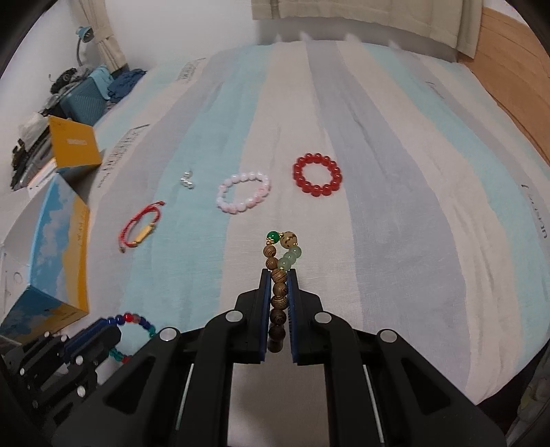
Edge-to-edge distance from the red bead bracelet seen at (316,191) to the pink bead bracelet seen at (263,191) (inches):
1.4 in
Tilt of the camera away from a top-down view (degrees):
33°
